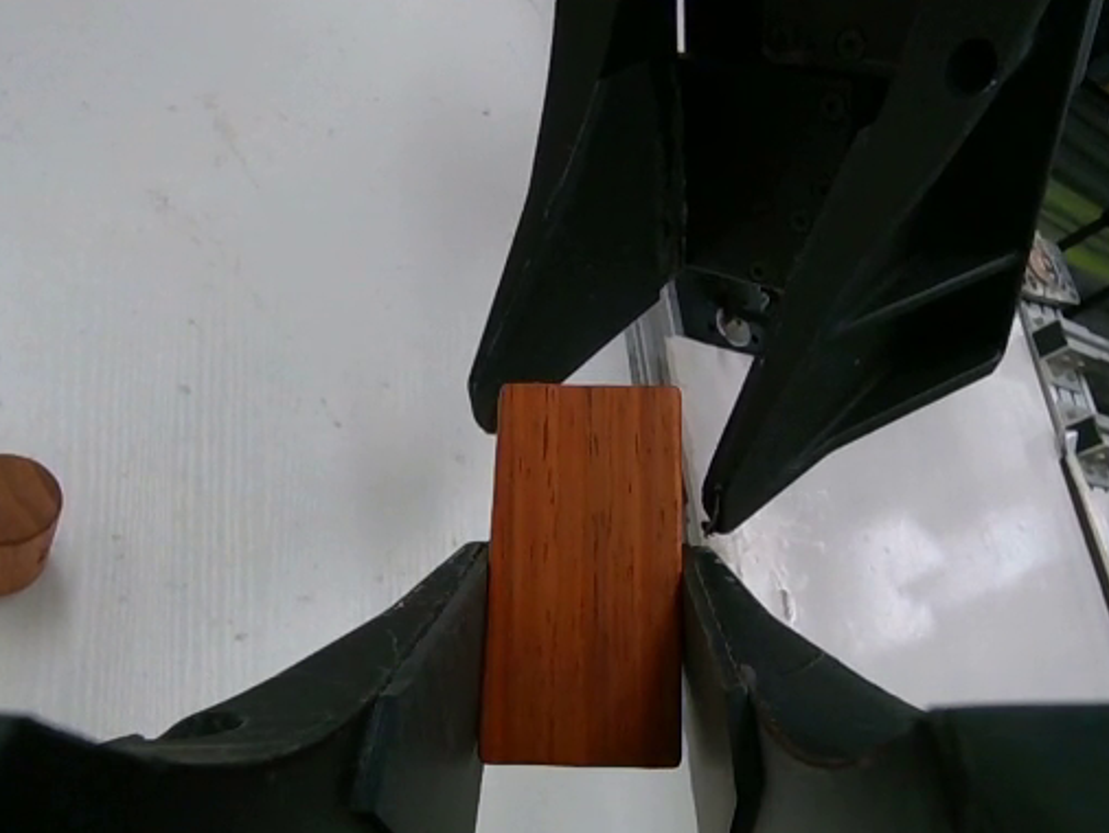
Question: If this image were projected onto a thin translucent screen, which side of the short wooden cylinder located at column 1, row 525 would the block located at column 584, row 525 seem to be on, left or right, to someone standing beside the projector?
Answer: right

Question: In image pixels, stepping by dx = x of the block located at column 584, row 525 minus x of the short wooden cylinder located at column 1, row 525 moves you which way, left or right?
Answer: right

